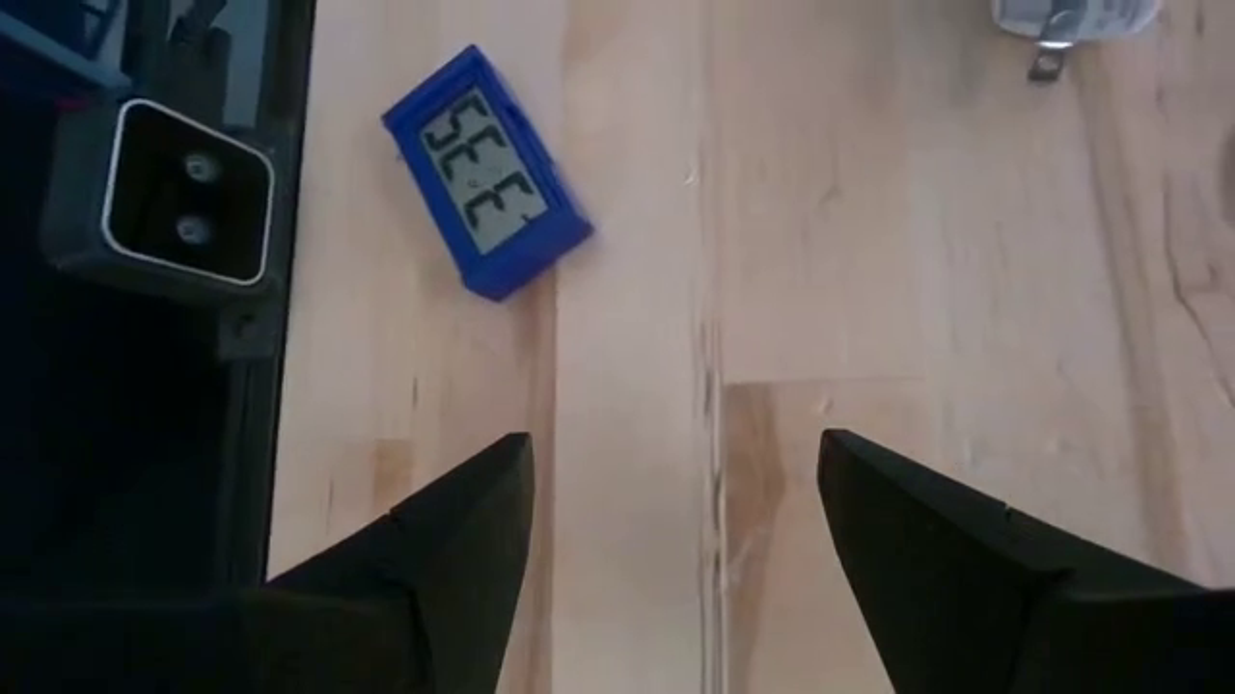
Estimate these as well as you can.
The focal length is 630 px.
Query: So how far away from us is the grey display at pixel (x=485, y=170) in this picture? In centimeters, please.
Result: 16.8 centimeters
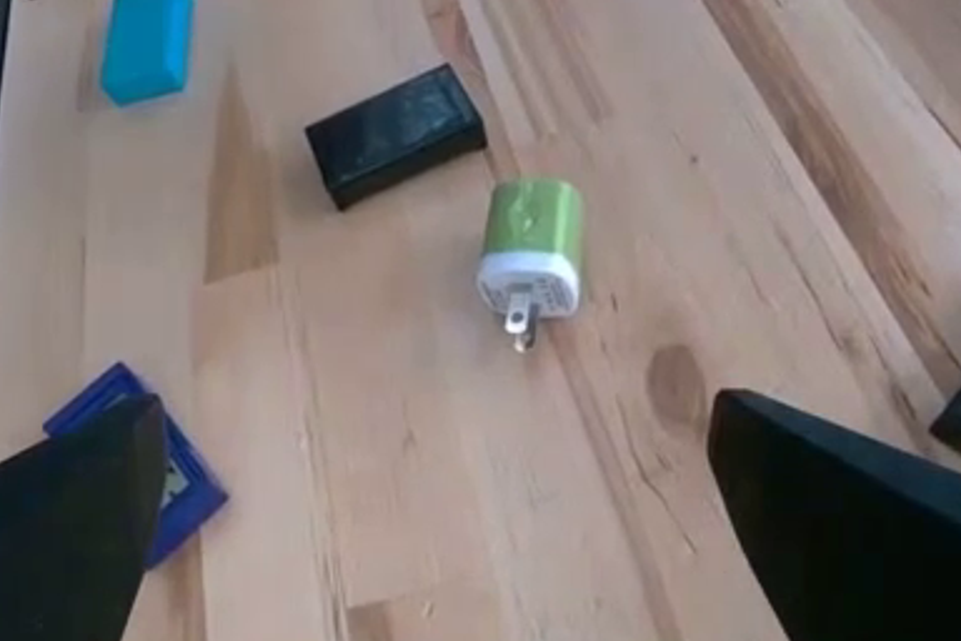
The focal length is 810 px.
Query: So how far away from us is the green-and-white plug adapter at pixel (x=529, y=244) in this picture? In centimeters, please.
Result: 24.6 centimeters
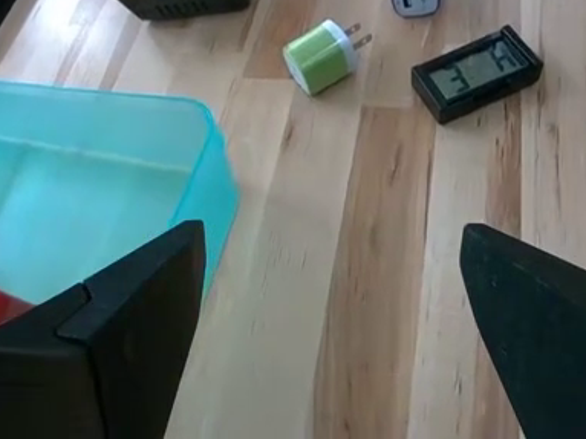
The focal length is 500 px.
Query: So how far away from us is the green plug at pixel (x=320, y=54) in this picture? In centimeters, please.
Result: 28.8 centimeters
